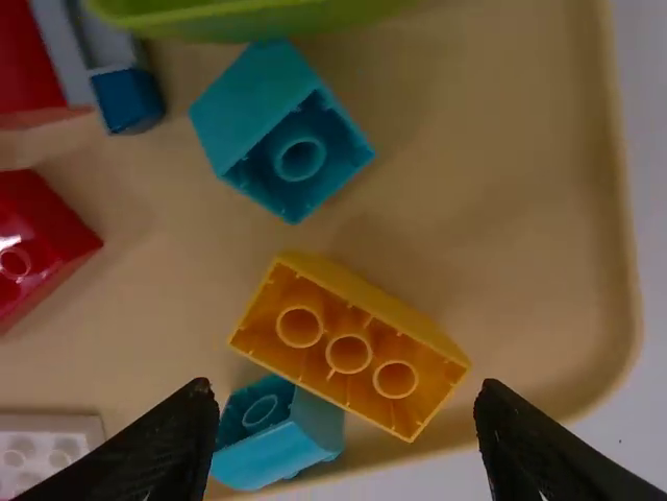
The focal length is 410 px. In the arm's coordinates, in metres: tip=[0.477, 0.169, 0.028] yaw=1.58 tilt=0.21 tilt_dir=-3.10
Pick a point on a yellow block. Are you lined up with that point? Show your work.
Yellow block: at (351, 346)
Going straight down, the gripper lands at: (344, 361)
Error right in the image ≈ 0.002 m
Error up in the image ≈ 0.002 m
Image right, in the arm's axes = (cos(yaw), sin(yaw)) = (cos(1.58), sin(1.58)) = (-0.009, 1.000)
Image up, in the arm's axes = (-sin(yaw), cos(yaw)) = (-1.000, -0.009)
Move = error right · image right + error up · image up = 0.002 · (-0.009, 1.000) + 0.002 · (-1.000, -0.009) = (-0.002, 0.002) m
New position = tip + move = (0.477, 0.169) + (-0.002, 0.002) = (0.475, 0.171) m
Distance to move = √((-0.002)² + 0.002²) = 0.003 m
Lined up (within 0.02 m)? 0.003 < 0.02, so yes
